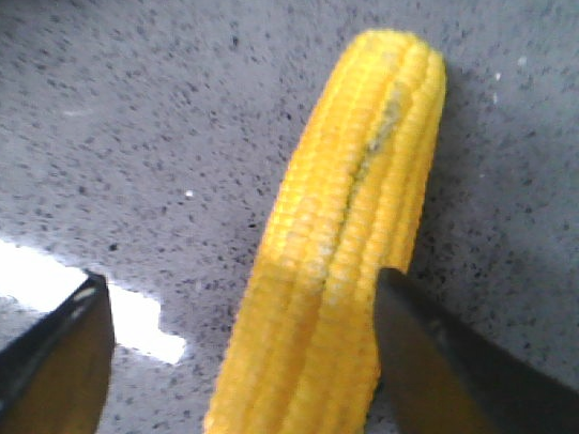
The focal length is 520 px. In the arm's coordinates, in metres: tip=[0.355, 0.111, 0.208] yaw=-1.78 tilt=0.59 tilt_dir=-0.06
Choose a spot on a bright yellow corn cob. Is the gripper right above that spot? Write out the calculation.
Bright yellow corn cob: at (299, 374)
Where the gripper would land: (258, 301)
Error right in the picture ≈ 0.011 m
Error up in the picture ≈ -0.020 m
Picture right, in the arm's axes = (cos(yaw), sin(yaw)) = (cos(-1.78), sin(-1.78)) = (-0.208, -0.978)
Picture up, in the arm's axes = (-sin(yaw), cos(yaw)) = (0.978, -0.208)
Move = error right * picture right + error up * picture up = 0.011 * (-0.208, -0.978) + (-0.020) * (0.978, -0.208) = (-0.022, -0.007) m
Target = tip + move = (0.355, 0.111) + (-0.022, -0.007) = (0.333, 0.104) m
Distance to move = sqrt((-0.022)^2 + (-0.007)^2) = 0.023 m
Lined up (within 0.02 m)? 0.023 >= 0.02, so no
